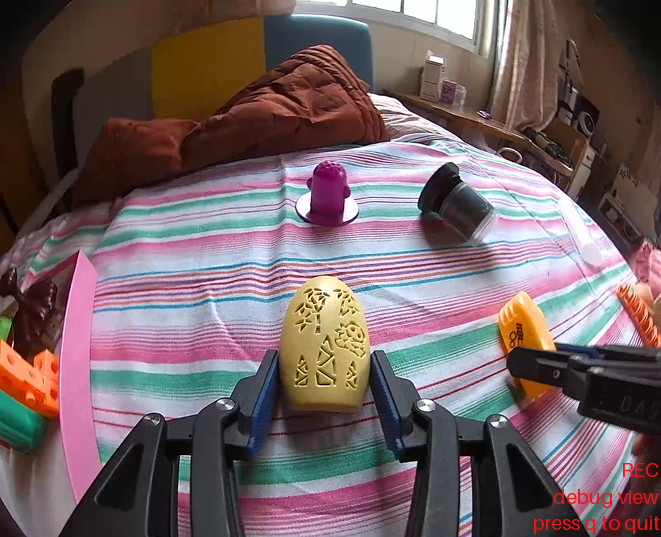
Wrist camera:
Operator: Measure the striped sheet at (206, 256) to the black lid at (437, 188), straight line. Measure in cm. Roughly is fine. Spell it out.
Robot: nineteen centimetres
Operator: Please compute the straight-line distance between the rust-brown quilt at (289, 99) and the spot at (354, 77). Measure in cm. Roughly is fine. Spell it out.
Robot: seventeen centimetres
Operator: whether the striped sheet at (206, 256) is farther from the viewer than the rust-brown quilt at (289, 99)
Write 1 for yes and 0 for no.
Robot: 0
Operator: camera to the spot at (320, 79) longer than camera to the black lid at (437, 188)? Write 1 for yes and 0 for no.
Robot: 1
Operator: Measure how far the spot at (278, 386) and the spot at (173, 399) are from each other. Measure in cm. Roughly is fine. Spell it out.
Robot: six centimetres
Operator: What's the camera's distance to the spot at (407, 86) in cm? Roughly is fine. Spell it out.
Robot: eighty-nine centimetres
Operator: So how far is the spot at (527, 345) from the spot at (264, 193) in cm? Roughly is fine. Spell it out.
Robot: twenty-five centimetres
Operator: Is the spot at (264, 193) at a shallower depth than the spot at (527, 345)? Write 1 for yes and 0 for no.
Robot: 0
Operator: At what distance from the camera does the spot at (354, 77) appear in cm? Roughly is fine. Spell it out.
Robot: thirty-six centimetres
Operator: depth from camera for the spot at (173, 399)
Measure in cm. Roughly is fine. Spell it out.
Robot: ten centimetres
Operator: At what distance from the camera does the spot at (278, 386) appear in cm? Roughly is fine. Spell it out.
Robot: eleven centimetres
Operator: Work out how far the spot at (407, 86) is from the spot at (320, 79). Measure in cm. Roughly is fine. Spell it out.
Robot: ninety-three centimetres
